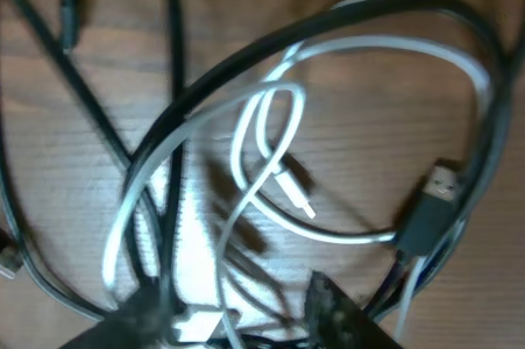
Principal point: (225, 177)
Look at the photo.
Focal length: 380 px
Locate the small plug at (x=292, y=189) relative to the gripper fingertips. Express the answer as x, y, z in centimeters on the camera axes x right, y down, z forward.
[2.9, -3.0, 7.0]
